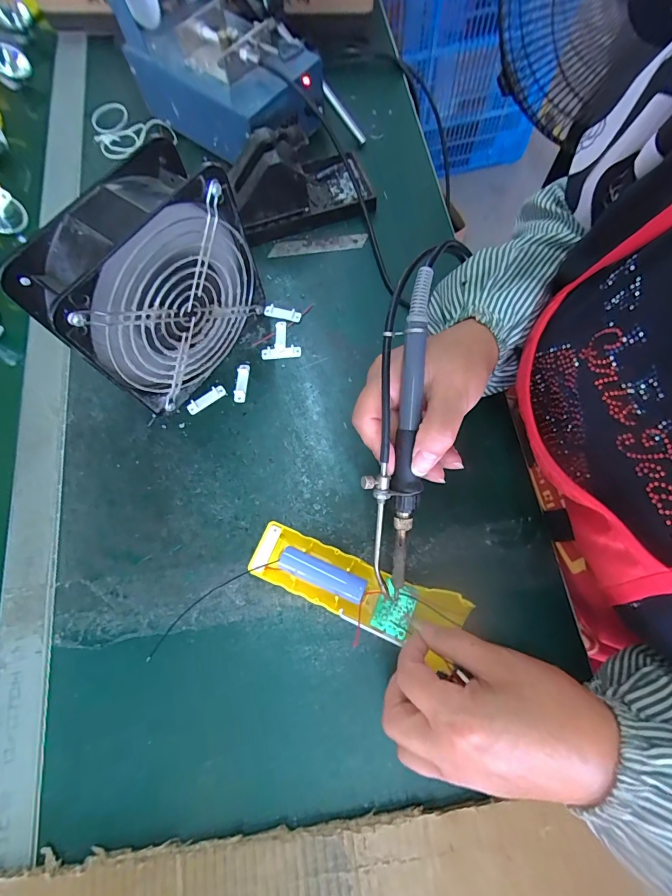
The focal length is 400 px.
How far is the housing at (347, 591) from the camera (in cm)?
28.7
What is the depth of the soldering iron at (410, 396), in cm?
24.5
